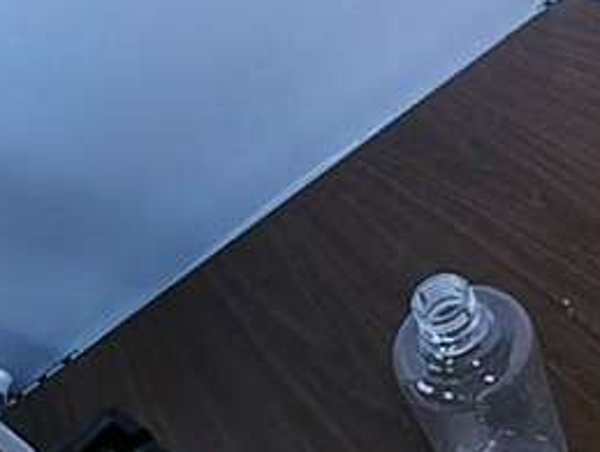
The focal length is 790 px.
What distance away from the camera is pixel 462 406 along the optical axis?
0.34 metres

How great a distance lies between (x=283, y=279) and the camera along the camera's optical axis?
2.097 ft

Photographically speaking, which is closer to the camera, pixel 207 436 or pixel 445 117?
pixel 207 436

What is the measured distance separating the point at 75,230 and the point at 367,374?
30.0cm

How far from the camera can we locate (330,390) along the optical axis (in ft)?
1.77

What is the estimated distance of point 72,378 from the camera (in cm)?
66.2

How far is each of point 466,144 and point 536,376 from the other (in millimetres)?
339

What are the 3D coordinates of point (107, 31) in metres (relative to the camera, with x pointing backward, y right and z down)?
(-0.618, -0.155, -0.160)

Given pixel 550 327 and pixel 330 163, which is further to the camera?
pixel 330 163

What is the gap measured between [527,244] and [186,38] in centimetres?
32.8

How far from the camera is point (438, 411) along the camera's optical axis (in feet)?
1.14

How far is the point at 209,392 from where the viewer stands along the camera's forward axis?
585mm

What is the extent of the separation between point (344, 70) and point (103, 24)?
242 millimetres

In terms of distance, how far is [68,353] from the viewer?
2.375 ft

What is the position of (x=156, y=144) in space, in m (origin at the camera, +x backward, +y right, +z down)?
(-0.683, -0.126, -0.072)

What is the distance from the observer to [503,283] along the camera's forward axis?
1.775ft

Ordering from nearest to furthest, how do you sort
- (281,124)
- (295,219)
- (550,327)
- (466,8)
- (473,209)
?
(550,327) < (473,209) < (295,219) < (281,124) < (466,8)

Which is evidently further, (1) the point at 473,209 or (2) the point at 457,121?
(2) the point at 457,121

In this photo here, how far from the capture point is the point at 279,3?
2.241 feet

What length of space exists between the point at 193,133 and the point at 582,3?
0.41 m

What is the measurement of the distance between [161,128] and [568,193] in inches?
13.63

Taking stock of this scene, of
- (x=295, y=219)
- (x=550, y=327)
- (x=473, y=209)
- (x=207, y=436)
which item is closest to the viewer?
(x=550, y=327)

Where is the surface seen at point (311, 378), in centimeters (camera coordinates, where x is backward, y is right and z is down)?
(-55.5, 0.9, 10.9)
